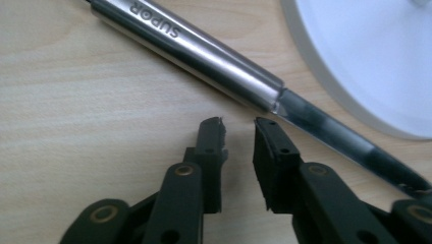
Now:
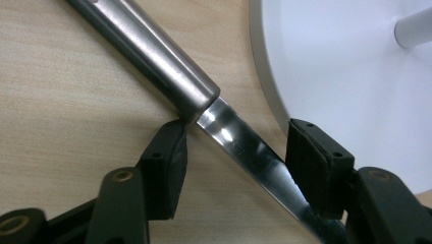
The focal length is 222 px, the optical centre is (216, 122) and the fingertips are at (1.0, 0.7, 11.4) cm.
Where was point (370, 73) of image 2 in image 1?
[396, 35]
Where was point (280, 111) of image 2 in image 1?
[334, 86]
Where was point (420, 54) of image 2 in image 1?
out of view
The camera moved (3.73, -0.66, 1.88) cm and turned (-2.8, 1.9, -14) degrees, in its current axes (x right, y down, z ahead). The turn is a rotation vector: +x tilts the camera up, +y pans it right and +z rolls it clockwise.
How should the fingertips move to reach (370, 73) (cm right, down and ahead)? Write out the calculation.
Match in image 1: (396, 35)
Lens distortion: small
Corrected for the turn = (396, 35) rotated by (2.8, -1.9, 14) degrees = (403, 70)
Shift in x = 403 - 370 = 33 px
Pixels from centre = 403 - 216 = 187 px
Depth = (focal length × move right - pixels from centre × move ahead) / shift = (222 × 3.73 - 187 × 1.88) / 33 = (828.06 - 351.56) / 33 = 476.5 / 33 = 14.4 cm
Right of the camera = (x - centre x) × depth / focal length = (370 - 216) × 14.4 / 222 = 10.0 cm
Down from the camera = (y - centre y) × depth / focal length = (73 - 122) × 14.4 / 222 = -3.2 cm
From the fingertips = (right, down, depth) - fingertips = (10.0, -3.2, 14.4) - (1.0, 0.7, 11.4) = (9.0, -3.9, 3.0) cm
Is that point where the fingertips would close? no
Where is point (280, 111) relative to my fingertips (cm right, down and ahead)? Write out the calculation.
Match in image 1: (334, 86)
Lens distortion: small
Corrected for the turn = (334, 86) rotated by (2.8, -1.9, 14) degrees = (332, 104)
Shift in x = 332 - 280 = 52 px
Pixels from centre = 332 - 216 = 116 px
Depth = (focal length × move right - pixels from centre × move ahead) / shift = (222 × 3.73 - 116 × 1.88) / 52 = (828.06 - 218.08) / 52 = 609.98 / 52 = 11.7 cm
Right of the camera = (x - centre x) × depth / focal length = (280 - 216) × 11.7 / 222 = 3.4 cm
Down from the camera = (y - centre y) × depth / focal length = (111 - 122) × 11.7 / 222 = -0.6 cm
From the fingertips = (right, down, depth) - fingertips = (3.4, -0.6, 11.7) - (1.0, 0.7, 11.4) = (2.4, -1.3, 0.3) cm
Is that point where the fingertips would close? maybe
